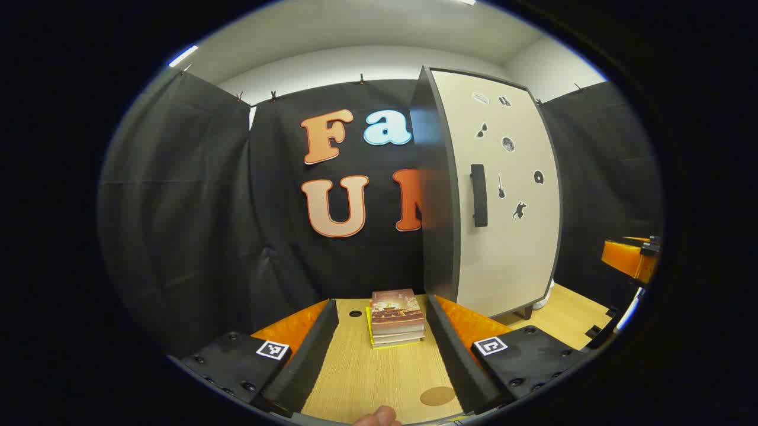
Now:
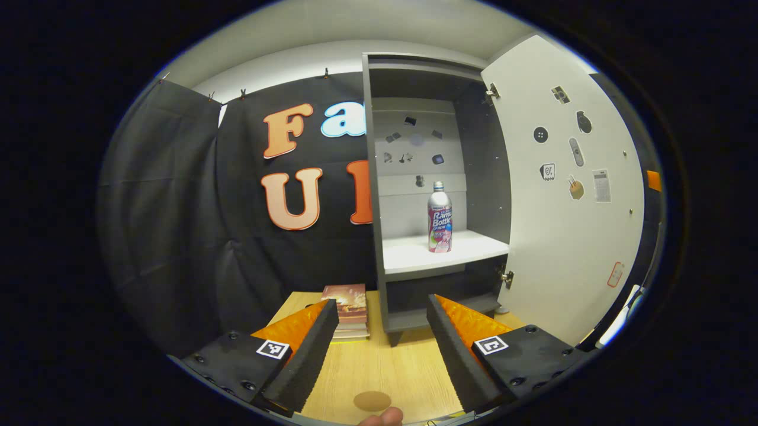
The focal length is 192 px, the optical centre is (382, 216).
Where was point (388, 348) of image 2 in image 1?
hidden
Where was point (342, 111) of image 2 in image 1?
[383, 119]
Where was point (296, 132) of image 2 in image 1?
[338, 139]
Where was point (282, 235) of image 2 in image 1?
[322, 242]
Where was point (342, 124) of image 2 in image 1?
[385, 132]
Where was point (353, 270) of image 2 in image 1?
[399, 275]
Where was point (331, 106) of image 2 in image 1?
[371, 113]
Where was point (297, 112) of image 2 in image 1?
[337, 117]
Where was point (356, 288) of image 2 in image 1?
[405, 293]
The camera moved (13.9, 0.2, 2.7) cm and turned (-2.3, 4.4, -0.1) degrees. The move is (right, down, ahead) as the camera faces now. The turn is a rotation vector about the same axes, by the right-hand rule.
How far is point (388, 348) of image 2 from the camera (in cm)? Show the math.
Match in image 1: hidden, so can't triangulate
Estimated depth: about 45.2 cm
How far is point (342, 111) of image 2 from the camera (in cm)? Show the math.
Match in image 1: (383, 119)
Lens distortion: too large to triangulate
Estimated depth: about 78.7 cm
